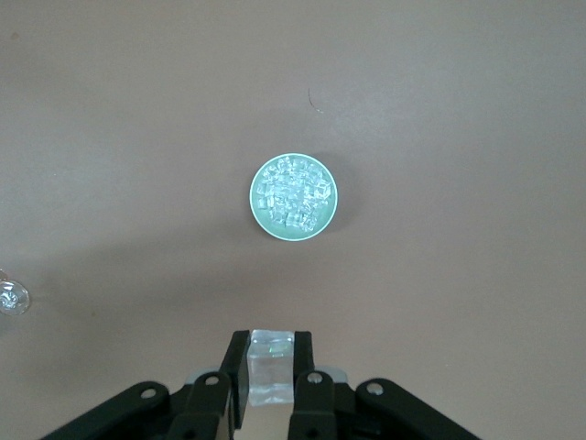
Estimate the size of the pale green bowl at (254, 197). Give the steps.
Real span: about 13.5 cm
Opposite edges: (288, 241), (299, 154)
Span in the image = sqrt((299 - 288)^2 + (241 - 154)^2) = 88 px
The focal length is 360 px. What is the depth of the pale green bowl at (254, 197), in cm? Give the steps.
Depth = focal length * real span / span in the image = 360 * 13.5 / 88 = 55.2 cm
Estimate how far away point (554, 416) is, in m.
0.634
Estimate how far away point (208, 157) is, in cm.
59.1
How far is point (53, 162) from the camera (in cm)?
60.9
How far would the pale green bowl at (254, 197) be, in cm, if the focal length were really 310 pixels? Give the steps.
Depth = focal length * real span / span in the image = 310 * 13.5 / 88 = 47.6 cm
